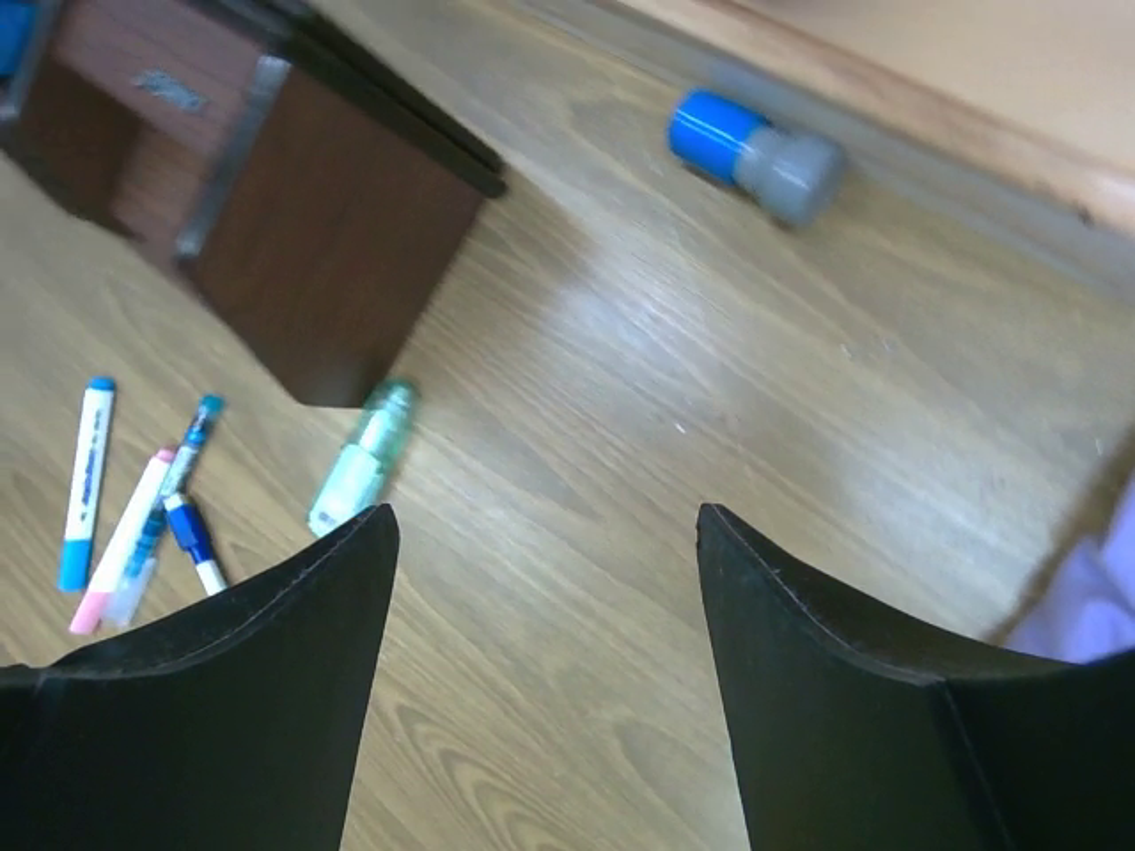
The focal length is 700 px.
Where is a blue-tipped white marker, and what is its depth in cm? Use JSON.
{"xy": [100, 390], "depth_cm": 39.5}
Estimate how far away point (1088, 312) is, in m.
0.253
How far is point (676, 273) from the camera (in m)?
0.301
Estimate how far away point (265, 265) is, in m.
0.239
